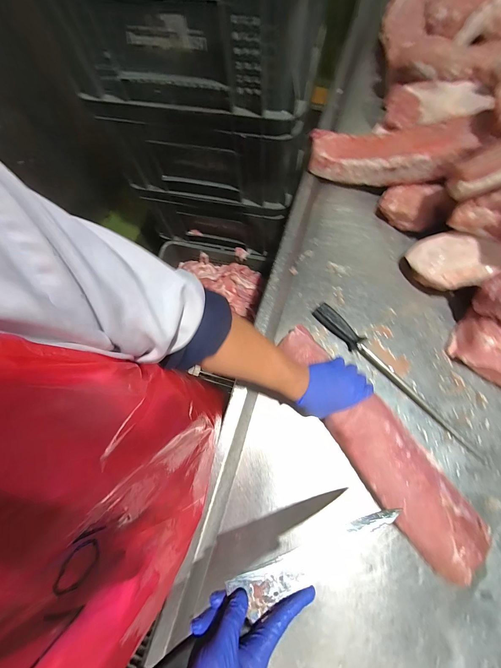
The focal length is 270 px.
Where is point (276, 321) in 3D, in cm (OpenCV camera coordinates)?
(5.8, -2.6, 59.7)

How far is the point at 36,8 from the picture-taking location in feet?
1.613

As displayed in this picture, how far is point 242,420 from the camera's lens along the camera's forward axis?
537mm

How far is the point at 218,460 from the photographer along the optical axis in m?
0.495

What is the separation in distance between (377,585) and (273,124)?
2.893ft

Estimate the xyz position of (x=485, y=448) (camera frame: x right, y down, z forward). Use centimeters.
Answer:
(43.6, 21.2, 50.5)

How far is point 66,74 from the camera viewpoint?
1.997 ft

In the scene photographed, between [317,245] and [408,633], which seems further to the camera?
[317,245]

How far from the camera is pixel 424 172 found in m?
0.607

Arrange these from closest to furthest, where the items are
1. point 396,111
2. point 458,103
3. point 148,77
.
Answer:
point 148,77, point 458,103, point 396,111

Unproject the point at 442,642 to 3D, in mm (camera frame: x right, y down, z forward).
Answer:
(301, 484, 427)

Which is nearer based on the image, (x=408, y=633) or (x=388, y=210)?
(x=408, y=633)

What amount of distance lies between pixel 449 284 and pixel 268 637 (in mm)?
640

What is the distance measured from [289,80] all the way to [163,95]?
26.8 centimetres

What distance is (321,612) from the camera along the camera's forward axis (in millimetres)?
438

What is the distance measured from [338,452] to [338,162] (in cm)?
66.2

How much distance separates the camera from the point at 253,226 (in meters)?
0.895

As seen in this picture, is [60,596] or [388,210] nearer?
[60,596]

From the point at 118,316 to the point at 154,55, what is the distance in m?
0.593

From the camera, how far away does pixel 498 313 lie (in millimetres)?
514

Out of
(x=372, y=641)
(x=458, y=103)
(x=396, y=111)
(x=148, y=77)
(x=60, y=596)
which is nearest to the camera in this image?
(x=60, y=596)

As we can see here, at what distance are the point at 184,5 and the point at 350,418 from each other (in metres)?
0.733

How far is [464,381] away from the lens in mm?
550
